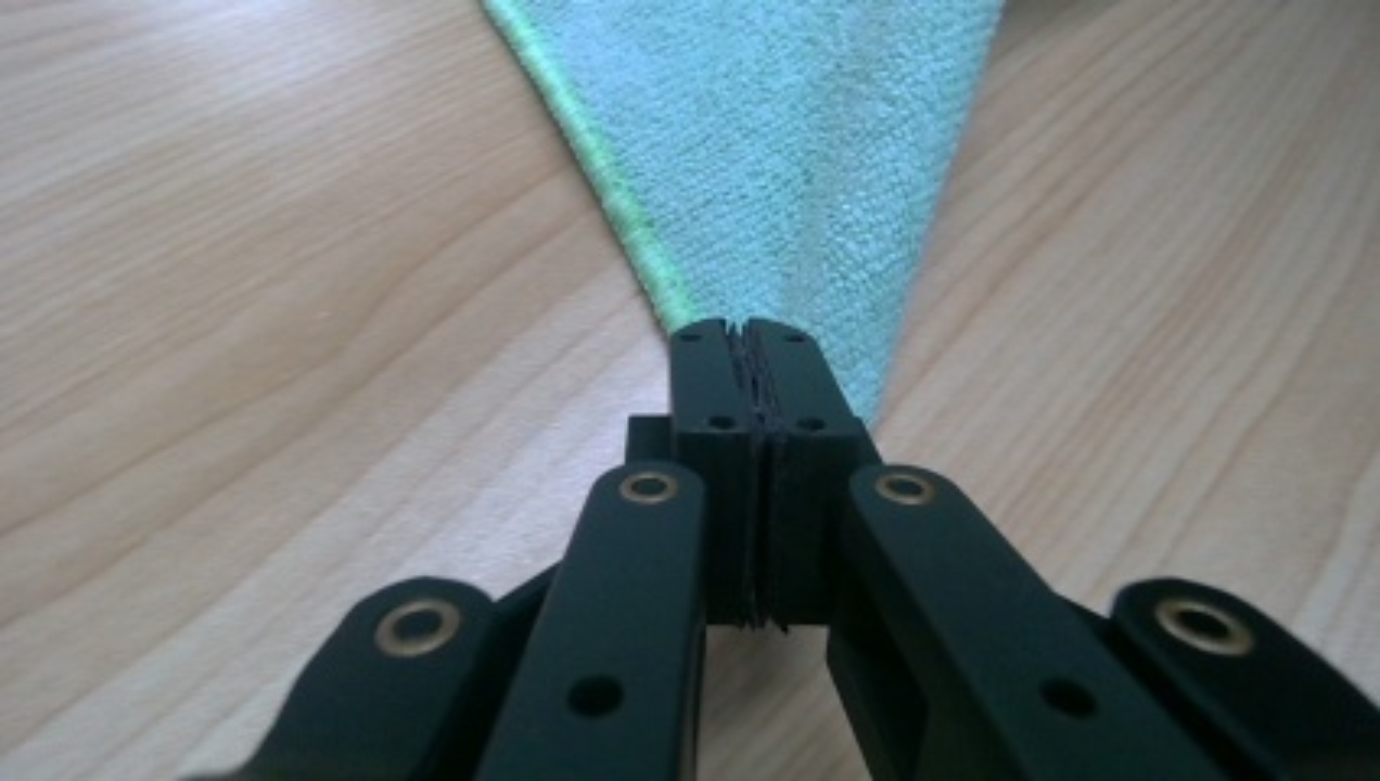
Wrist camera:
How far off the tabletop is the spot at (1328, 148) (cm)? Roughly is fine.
0
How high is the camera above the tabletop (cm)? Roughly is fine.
10
